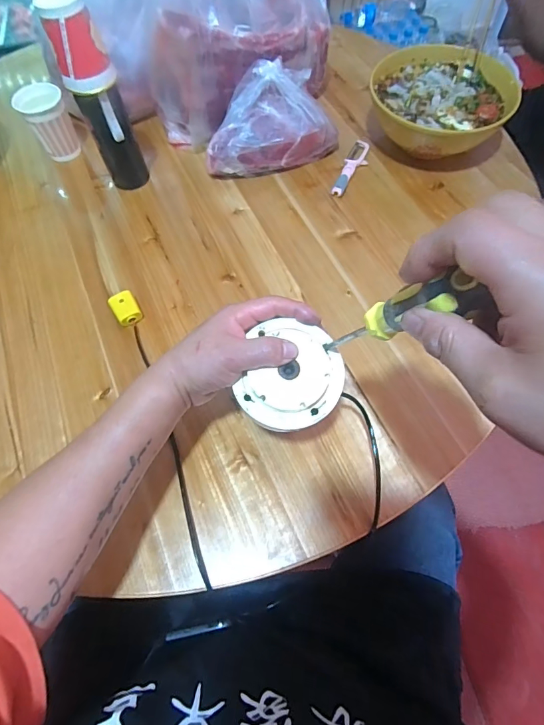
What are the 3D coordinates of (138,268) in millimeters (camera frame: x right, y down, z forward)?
(-196, -139, 586)

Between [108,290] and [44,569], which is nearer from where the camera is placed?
[44,569]

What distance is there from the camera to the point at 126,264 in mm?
587

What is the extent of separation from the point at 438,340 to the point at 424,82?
26.33 inches

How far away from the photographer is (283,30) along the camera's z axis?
0.609m

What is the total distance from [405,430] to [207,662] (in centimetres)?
30.5

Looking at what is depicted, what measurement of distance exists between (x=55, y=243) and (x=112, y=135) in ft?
0.593

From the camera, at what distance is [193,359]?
348 mm

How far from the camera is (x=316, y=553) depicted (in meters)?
0.411

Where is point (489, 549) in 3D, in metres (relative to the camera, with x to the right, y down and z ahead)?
(0.574, 0.493, 1.048)

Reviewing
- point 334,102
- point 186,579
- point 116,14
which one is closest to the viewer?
point 186,579

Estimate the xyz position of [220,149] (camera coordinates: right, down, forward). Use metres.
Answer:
(-0.081, -0.336, 0.626)

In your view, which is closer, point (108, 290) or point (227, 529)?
point (227, 529)

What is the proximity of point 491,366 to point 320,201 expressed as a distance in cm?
53.4

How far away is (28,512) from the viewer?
0.290 meters

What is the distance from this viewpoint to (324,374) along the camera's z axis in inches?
14.29

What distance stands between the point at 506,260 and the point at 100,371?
47.4cm

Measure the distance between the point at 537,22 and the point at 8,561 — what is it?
1143 mm

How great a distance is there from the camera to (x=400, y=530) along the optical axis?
21.97 inches

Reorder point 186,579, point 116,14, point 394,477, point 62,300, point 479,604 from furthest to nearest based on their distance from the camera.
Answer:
point 479,604 → point 116,14 → point 62,300 → point 394,477 → point 186,579

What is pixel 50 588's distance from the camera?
28.4 centimetres

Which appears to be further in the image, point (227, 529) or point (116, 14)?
point (116, 14)

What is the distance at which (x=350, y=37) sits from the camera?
2.884 ft
